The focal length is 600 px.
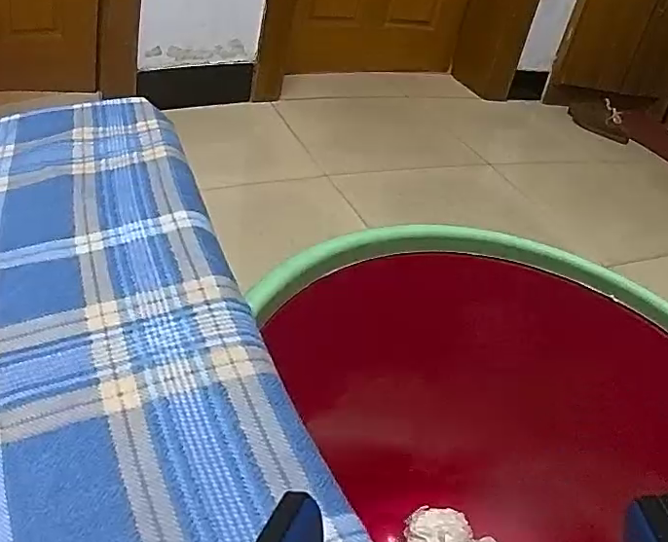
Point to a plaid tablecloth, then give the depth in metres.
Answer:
(1, 307), 0.197 metres

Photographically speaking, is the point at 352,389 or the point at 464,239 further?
the point at 352,389

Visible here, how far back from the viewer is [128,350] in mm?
188

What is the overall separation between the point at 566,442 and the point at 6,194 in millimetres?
333

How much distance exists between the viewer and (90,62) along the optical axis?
169.6cm

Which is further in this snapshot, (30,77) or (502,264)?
(30,77)

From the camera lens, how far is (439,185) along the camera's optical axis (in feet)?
4.959

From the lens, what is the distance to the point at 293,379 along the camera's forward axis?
0.282 m

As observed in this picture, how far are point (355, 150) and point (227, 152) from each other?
13.57 inches

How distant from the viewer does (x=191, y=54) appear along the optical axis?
1606mm

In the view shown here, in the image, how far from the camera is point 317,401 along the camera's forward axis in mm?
305

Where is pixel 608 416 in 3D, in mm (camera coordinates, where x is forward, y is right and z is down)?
(295, 148, 79)

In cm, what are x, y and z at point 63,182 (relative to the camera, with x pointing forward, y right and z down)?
(26.8, -13.2, -4.5)

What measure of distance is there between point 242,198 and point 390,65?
1.097 metres

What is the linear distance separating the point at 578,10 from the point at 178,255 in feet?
7.306

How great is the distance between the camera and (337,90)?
1.936m

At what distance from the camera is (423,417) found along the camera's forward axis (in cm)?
34.6

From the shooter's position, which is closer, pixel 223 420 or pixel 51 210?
pixel 223 420
